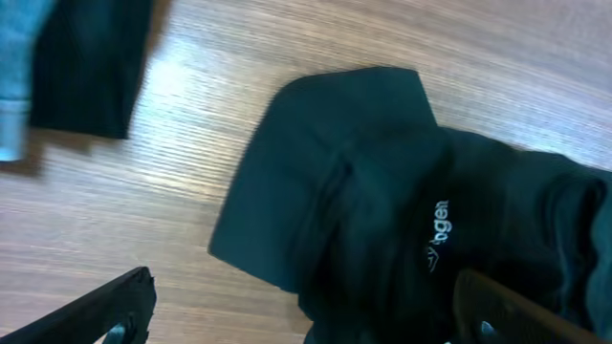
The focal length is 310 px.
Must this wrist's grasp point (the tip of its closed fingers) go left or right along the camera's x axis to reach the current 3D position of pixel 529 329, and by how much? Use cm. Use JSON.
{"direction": "right", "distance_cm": 4.8}

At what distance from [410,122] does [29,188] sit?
0.261m

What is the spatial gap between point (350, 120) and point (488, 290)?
15.4 centimetres

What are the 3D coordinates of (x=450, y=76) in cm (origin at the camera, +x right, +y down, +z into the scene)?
(10.3, -6.9, 22.1)

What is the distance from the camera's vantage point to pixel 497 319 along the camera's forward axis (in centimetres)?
7.5

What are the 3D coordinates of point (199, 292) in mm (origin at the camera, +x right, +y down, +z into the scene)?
(-80, 89, 230)

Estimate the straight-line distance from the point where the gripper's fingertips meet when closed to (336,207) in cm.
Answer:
12.4

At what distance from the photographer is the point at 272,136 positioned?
21.2cm

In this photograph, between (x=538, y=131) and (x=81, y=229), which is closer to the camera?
(x=81, y=229)

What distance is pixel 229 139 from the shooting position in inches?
8.31

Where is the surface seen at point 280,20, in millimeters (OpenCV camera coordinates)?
(-17, -99, 200)

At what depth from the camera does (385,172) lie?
210mm

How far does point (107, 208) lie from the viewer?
21.0 centimetres

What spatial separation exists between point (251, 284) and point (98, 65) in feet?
0.567

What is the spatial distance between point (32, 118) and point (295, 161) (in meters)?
0.153

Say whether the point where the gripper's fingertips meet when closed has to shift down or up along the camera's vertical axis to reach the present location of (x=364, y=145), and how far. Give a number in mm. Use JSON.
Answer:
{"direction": "up", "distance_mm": 52}

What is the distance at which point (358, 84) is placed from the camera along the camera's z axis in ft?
0.697

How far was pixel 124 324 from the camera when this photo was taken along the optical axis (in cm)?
8.1

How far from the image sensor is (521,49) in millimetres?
223

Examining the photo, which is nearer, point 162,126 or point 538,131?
point 162,126

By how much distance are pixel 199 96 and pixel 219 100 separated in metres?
0.013

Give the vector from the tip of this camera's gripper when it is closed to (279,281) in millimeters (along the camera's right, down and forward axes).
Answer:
(-19, 47, 134)

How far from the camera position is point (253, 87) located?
0.676ft

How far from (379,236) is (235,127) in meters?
0.122

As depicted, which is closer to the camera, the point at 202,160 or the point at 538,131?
the point at 202,160
